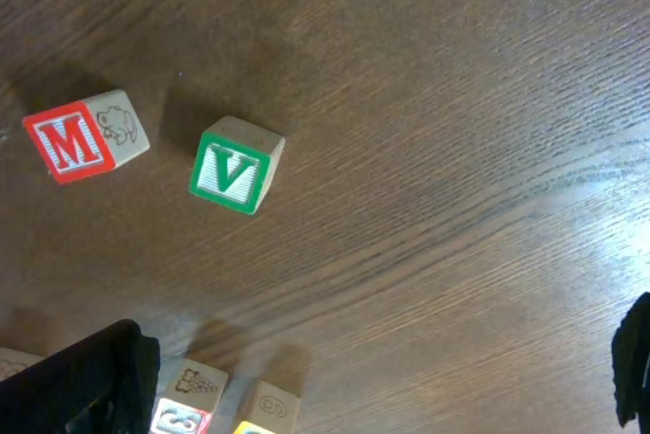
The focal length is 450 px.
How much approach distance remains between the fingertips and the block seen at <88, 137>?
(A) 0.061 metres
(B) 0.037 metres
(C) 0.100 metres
C
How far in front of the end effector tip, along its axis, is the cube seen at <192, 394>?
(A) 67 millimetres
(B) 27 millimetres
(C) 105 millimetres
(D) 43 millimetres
C
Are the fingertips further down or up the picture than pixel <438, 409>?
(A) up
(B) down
A
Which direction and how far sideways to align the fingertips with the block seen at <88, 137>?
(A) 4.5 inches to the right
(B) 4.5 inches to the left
B
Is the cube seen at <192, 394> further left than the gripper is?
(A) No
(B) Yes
B
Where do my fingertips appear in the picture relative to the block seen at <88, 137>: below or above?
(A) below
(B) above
A
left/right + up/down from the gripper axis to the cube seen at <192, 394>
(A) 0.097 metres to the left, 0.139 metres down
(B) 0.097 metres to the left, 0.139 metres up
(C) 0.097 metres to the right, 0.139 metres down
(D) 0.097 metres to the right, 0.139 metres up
A
